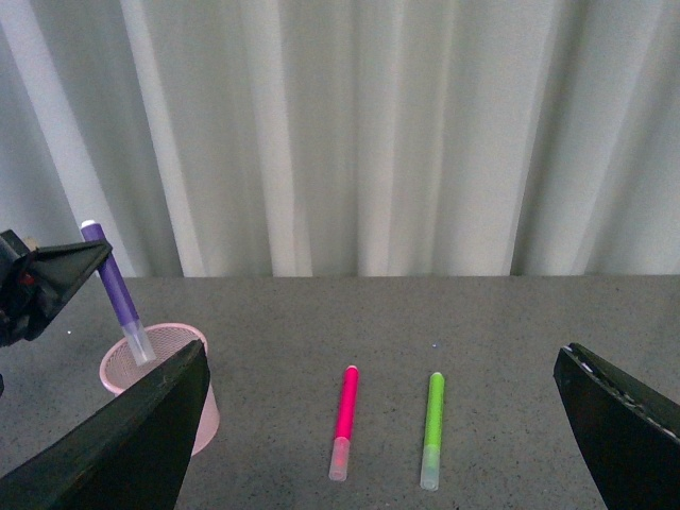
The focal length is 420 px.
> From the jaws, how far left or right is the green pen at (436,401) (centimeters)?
9.0 centimeters right, approximately.
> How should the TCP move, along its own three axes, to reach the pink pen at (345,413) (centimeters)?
Measured from the fingertips in the tool frame, the pink pen at (345,413) lies 0.3 centimeters left, 27.5 centimeters down and 21.2 centimeters forward.
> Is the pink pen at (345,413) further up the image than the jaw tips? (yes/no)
No.
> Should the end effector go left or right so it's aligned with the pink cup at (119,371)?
Left.
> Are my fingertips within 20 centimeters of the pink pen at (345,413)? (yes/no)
No.
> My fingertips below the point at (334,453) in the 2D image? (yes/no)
No.
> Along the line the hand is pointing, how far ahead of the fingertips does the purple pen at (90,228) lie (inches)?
8.6 inches in the pointing direction.
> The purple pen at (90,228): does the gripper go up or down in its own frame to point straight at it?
To aim directly at the purple pen at (90,228), the end effector must shift, in its own frame, down.
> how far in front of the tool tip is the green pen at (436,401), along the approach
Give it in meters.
0.228 meters along the approach axis.
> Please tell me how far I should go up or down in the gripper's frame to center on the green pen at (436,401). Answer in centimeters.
For the arm to point straight at the green pen at (436,401), its up/down shift in the gripper's own frame is 27.4 centimeters down.
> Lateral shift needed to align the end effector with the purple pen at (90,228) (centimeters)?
20.3 centimeters left to line up with the purple pen at (90,228).
